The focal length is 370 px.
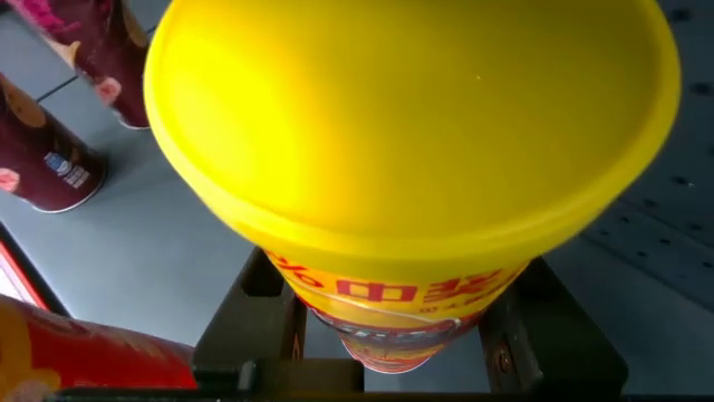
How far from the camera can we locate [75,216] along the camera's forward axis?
1.014 feet

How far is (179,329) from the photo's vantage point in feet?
0.832

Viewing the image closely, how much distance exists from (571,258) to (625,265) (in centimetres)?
3.7

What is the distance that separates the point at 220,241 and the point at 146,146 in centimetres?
13.1

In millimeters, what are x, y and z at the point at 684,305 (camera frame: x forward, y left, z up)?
(248, -221, -69)

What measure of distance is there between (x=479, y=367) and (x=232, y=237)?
0.198 m

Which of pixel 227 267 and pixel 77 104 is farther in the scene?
pixel 77 104

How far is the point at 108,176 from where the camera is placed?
326 mm

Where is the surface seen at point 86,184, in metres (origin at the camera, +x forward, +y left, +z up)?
(0.306, 0.224, 0.015)

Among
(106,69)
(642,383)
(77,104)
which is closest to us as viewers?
(642,383)

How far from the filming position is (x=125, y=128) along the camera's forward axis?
0.350 metres

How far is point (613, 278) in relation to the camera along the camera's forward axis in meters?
0.257

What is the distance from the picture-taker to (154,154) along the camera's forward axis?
13.11 inches

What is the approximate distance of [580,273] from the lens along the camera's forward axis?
259mm

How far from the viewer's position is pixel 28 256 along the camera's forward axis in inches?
11.54

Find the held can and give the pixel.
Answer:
(413, 145)

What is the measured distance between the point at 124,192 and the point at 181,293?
0.115 m

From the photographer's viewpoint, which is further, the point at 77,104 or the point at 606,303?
the point at 77,104
